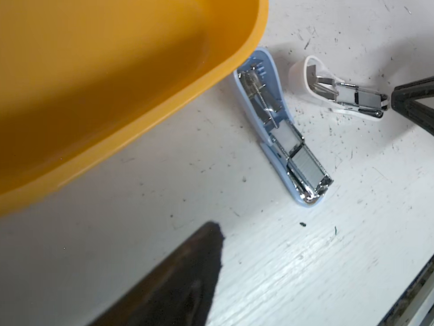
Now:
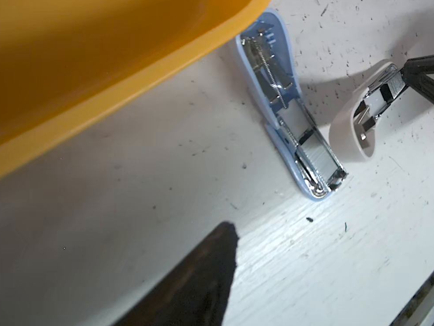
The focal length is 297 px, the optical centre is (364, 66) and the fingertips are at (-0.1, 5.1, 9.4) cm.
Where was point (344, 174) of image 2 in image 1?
[330, 181]
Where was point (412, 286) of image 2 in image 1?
[401, 286]
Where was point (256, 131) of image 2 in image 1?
[253, 149]
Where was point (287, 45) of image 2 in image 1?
[275, 75]
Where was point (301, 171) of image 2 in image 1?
[293, 181]
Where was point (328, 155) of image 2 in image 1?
[315, 166]
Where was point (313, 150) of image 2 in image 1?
[302, 162]
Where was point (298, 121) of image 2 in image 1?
[288, 138]
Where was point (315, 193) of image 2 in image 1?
[306, 200]
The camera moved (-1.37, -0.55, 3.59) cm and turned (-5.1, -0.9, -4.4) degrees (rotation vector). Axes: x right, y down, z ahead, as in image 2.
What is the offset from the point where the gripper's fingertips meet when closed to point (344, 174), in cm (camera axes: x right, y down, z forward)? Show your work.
Same point in image 1: (330, 181)
Lens distortion: small
With the camera's turn undone = (330, 181) rotated by (5.1, 0.9, 4.4) degrees = (328, 149)
Parallax in y = 149 - 174 = -25 px
Pixels from centre = 149 - 66 = 83 px
Depth = (focal length * move down - pixels from centre * move ahead) / parallax = (297 * (-0.55) - 83 * 3.59) / (-25) = (-163.35 - 297.97) / (-25) = -461.32 / (-25) = 18.5 cm
Right of the camera ≈ -1.2 cm
Down from the camera ≈ 6.3 cm
From the fingertips = (right, down, depth) - fingertips = (-1.2, 6.3, 18.5) - (-0.1, 5.1, 9.4) = (-1.1, 1.2, 9.1) cm
Is that point where the fingertips would close? no
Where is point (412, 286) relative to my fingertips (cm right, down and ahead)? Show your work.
Same point in image 1: (401, 286)
Lens distortion: small
With the camera's turn undone = (401, 286) rotated by (5.1, 0.9, 4.4) degrees = (388, 250)
Parallax in y = 250 - 286 = -36 px
Pixels from centre = 250 - 66 = 184 px
Depth = (focal length * move down - pixels from centre * move ahead) / parallax = (297 * (-0.55) - 184 * 3.59) / (-36) = (-163.35 - 660.56) / (-36) = -823.91 / (-36) = 22.9 cm
Right of the camera ≈ 3.7 cm
Down from the camera ≈ 15.9 cm
From the fingertips = (right, down, depth) - fingertips = (3.7, 15.9, 22.9) - (-0.1, 5.1, 9.4) = (3.8, 10.8, 13.5) cm
Is that point where the fingertips would close? no
